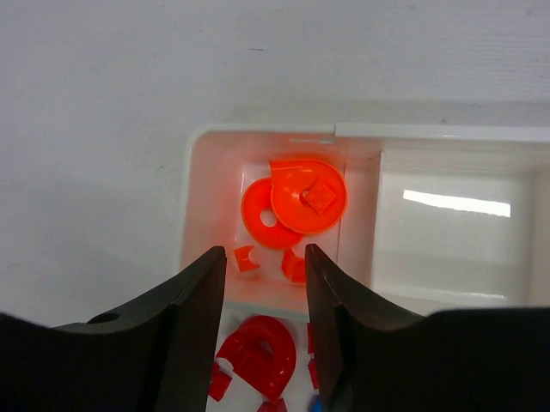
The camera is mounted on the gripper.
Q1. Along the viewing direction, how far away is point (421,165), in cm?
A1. Depth: 19.8 centimeters.

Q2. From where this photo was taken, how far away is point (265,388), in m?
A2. About 0.212 meters.

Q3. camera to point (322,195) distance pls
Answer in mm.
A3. It's 211 millimeters away.

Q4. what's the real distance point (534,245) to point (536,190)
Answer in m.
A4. Straight line: 0.031 meters.

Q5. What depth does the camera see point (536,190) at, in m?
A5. The camera is 0.188 meters from point (536,190).

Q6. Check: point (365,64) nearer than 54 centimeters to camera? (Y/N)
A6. Y

